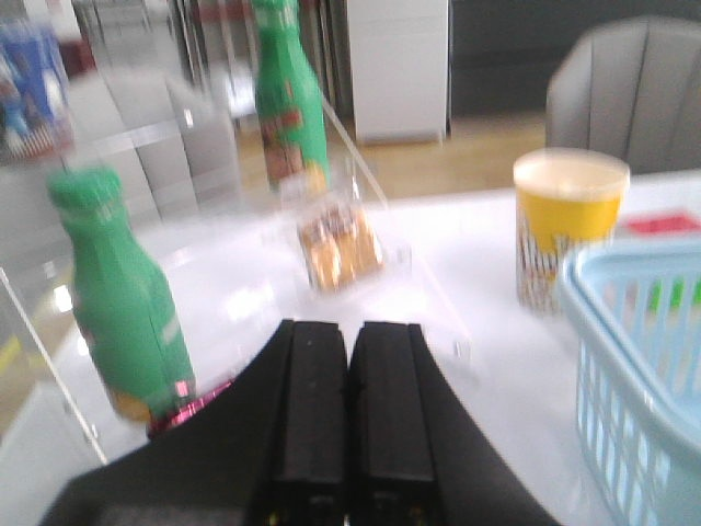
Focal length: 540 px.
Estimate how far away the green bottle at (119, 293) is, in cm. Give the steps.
Real size ≈ 19.0 cm
Edge pixels: (84, 170), (155, 419)
Size in pixels = √((155 - 84)² + (419 - 170)²) = 259 px
Depth = focal length · real size / size in pixels = 540 · 19.0 / 259 = 39.6 cm
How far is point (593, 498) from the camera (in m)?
0.447
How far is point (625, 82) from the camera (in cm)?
154.6
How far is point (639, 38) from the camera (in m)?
1.499
